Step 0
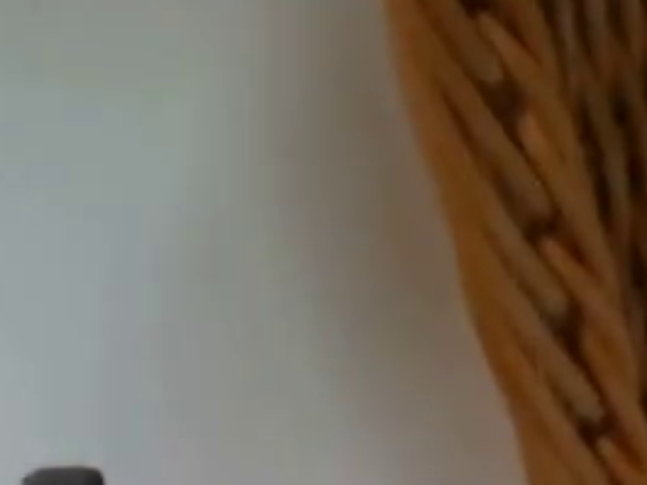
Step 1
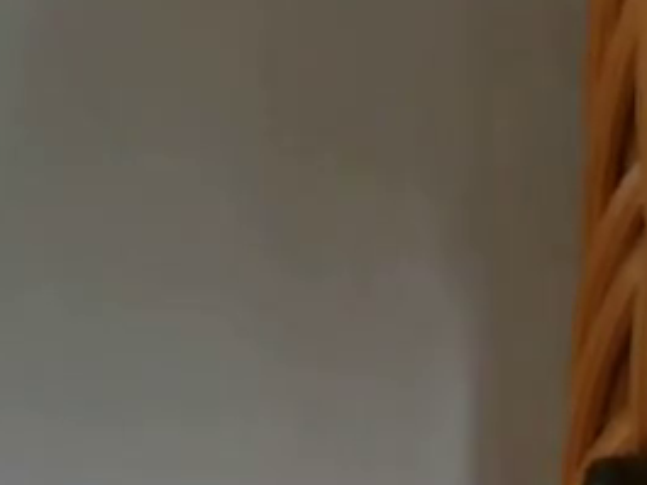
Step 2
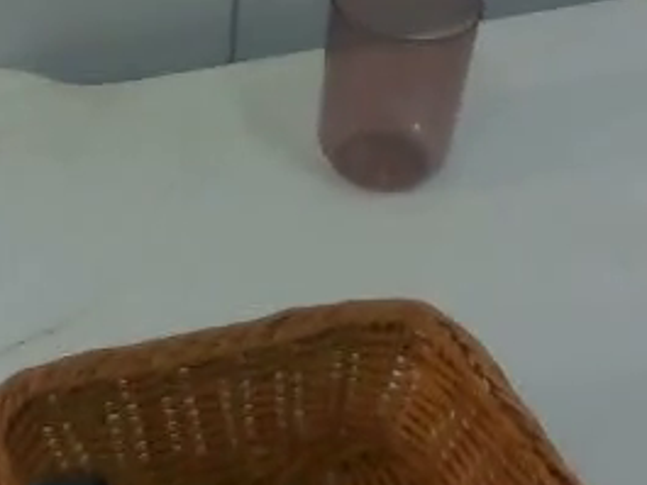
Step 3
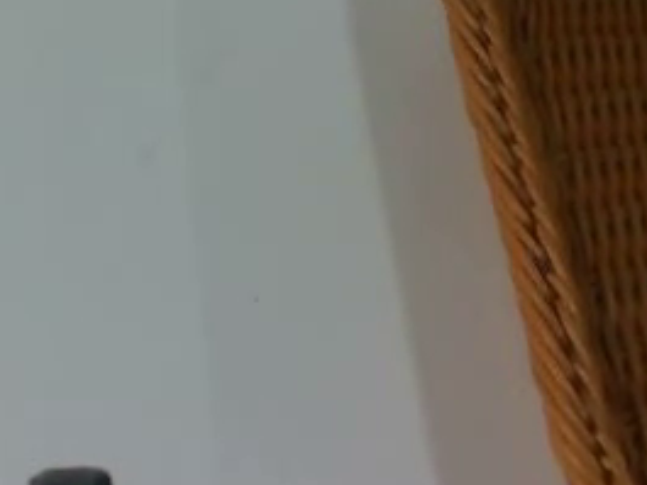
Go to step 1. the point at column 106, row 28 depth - 13.7 cm
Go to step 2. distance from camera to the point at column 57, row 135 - 76.0 cm
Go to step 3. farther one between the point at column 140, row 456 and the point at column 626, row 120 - the point at column 626, row 120
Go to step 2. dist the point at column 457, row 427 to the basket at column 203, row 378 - 9.9 cm
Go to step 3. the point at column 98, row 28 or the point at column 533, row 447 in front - the point at column 533, row 447
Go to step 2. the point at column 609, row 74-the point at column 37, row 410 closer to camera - the point at column 37, row 410
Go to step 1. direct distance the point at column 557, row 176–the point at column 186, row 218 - 4.2 cm
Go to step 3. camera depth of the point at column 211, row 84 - 54.8 cm
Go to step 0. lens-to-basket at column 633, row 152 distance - 23.1 cm
